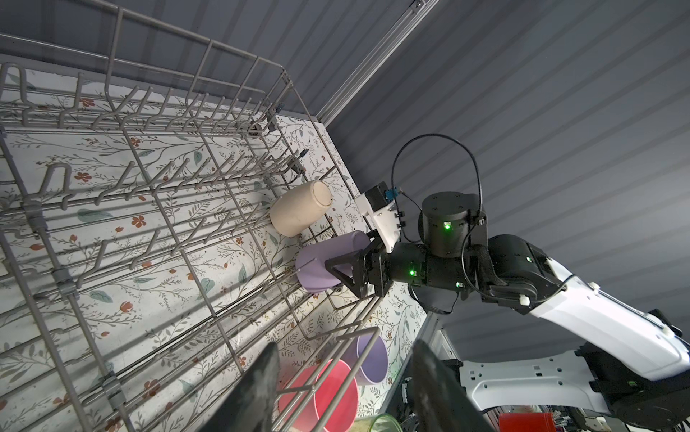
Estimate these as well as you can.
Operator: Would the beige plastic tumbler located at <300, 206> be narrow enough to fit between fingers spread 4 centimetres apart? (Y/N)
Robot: N
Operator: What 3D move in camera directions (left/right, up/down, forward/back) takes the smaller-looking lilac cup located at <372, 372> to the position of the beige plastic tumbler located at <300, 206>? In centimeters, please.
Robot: 12.2 centimetres to the left, 25.7 centimetres up and 1.8 centimetres forward
